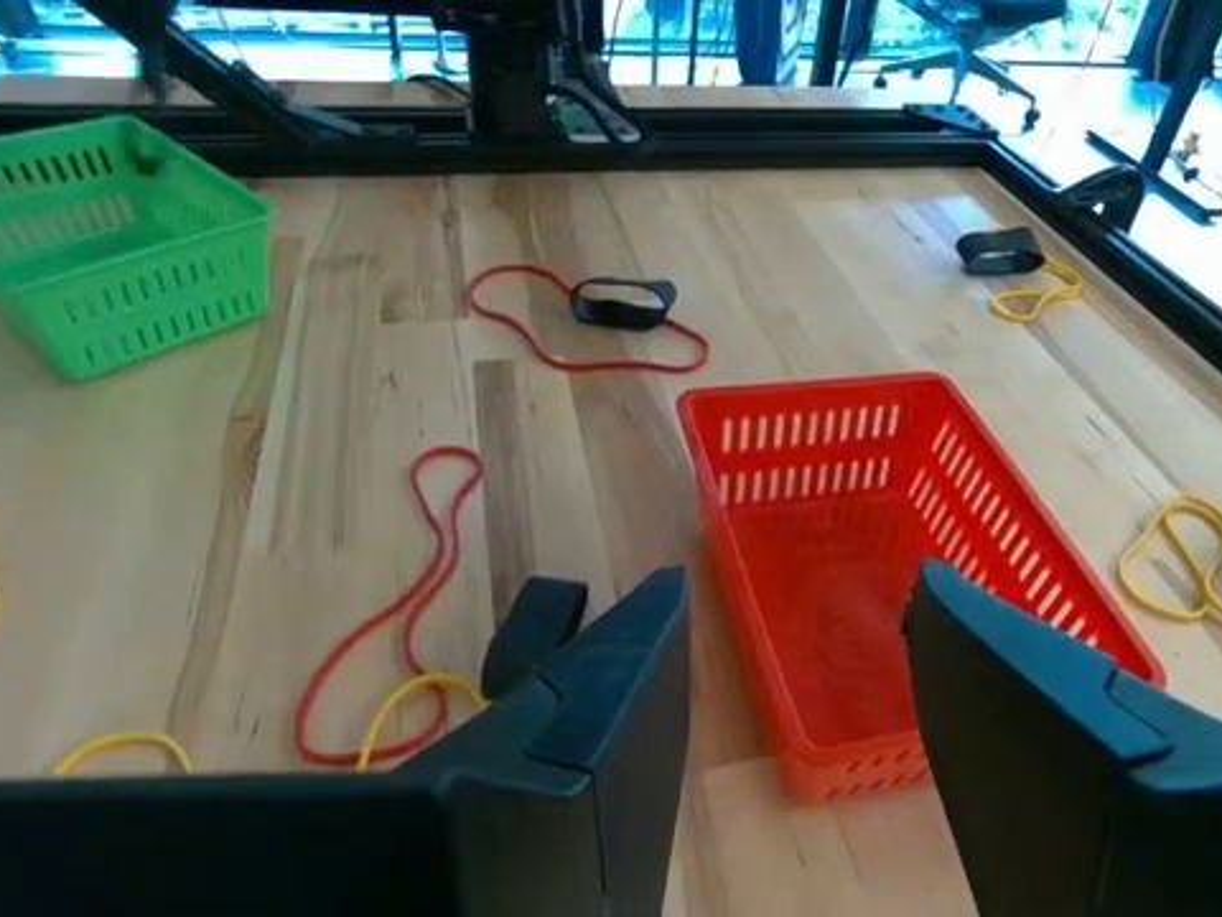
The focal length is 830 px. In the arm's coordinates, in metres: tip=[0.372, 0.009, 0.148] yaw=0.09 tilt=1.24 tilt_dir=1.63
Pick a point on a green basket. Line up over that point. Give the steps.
Green basket: pixel (90, 294)
Where the gripper would land: below the image
Gap right in the image ≈ -0.270 m
Gap up in the image ≈ 0.233 m
Image right, in the arm's axes = (cos(yaw), sin(yaw)) = (cos(0.09), sin(0.09)) = (0.996, 0.090)
Image up, in the arm's axes = (-sin(yaw), cos(yaw)) = (-0.090, 0.996)
Move = gap right × image right + gap up × image up = -0.270 × (0.996, 0.090) + 0.233 × (-0.090, 0.996) = (-0.290, 0.208) m
Goal = tip + move = (0.372, 0.009) + (-0.290, 0.208) = (0.082, 0.217) m
Length of the move = √((-0.290)² + 0.208²) = 0.357 m
Lined up before the move (within 0.02 m)? 0.357 ≥ 0.02, so no
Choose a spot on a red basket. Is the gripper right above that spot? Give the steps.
Red basket: pixel (859, 480)
Where the gripper would land: below the image
Gap right in the image ≈ 0.054 m
Gap up in the image ≈ 0.192 m
Image right, in the arm's axes = (cos(yaw), sin(yaw)) = (cos(0.09), sin(0.09)) = (0.996, 0.090)
Image up, in the arm's axes = (-sin(yaw), cos(yaw)) = (-0.090, 0.996)
Move = gap right × image right + gap up × image up = 0.054 × (0.996, 0.090) + 0.192 × (-0.090, 0.996) = (0.037, 0.196) m
Goal = tip + move = (0.372, 0.009) + (0.037, 0.196) = (0.409, 0.205) m
Length of the move = √(0.037² + 0.196²) = 0.199 m
Lined up (within 0.02 m)? 0.199 ≥ 0.02, so no
